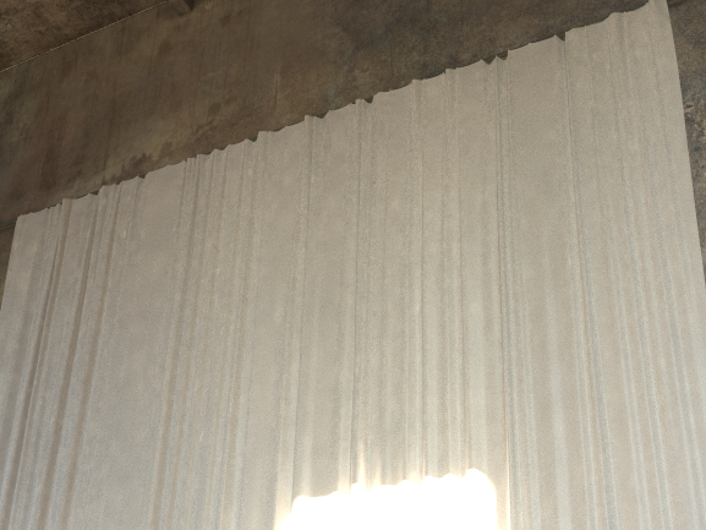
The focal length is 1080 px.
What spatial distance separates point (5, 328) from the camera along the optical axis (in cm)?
1214

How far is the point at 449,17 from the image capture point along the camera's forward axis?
1145cm

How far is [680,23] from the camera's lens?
32.7ft

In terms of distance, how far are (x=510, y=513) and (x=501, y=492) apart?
257mm

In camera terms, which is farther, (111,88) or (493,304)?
(111,88)

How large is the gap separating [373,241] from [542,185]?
5.44ft

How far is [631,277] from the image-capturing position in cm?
864

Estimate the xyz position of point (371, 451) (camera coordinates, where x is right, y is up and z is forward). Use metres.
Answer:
(0.16, -1.58, 9.03)

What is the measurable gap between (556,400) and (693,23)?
376cm

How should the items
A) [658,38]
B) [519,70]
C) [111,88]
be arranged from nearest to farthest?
[658,38]
[519,70]
[111,88]

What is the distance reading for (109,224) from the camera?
12.1 metres

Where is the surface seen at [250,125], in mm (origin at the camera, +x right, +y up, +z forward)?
(-1130, 1507, 12112)

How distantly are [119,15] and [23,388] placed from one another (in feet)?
17.6

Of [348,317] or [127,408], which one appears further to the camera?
[127,408]

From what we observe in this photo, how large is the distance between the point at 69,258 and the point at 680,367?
7060mm

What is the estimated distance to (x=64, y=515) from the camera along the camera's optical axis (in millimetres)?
10234

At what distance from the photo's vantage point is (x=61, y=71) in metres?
14.5

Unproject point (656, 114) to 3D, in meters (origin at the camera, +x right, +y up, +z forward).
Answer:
(2.56, 1.25, 9.38)

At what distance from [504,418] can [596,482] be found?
3.17 ft

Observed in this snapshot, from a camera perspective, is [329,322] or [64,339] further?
[64,339]

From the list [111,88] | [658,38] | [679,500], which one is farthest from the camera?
[111,88]

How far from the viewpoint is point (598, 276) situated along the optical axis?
884 centimetres

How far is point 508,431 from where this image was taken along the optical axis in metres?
8.40
